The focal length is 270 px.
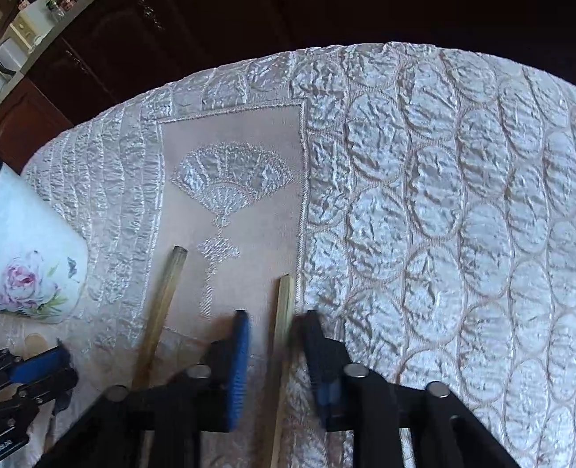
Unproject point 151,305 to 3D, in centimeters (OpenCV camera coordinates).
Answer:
(-8.1, 4.2, 14.5)

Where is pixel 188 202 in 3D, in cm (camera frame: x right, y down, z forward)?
(-6.1, -2.0, 16.0)

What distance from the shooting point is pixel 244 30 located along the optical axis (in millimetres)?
588

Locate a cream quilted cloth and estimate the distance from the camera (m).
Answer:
(467,224), 0.110 m

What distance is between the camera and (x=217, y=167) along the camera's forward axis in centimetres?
15.3

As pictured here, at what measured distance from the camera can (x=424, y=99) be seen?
0.364 ft

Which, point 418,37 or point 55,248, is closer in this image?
point 55,248

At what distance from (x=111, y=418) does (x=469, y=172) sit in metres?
0.167

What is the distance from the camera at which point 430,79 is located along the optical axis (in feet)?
0.356

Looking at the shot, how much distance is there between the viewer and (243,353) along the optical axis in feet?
0.300

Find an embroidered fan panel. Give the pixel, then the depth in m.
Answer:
(233, 184), 0.150 m

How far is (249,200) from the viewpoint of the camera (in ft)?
0.483

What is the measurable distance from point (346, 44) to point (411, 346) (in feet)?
2.427

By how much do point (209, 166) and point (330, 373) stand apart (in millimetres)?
129

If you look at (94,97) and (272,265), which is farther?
(94,97)

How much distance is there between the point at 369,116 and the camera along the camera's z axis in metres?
0.121

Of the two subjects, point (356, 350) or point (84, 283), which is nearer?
point (356, 350)

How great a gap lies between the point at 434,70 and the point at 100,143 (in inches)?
9.74

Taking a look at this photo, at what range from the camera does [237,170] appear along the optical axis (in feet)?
0.489

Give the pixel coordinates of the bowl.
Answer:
(20, 264)
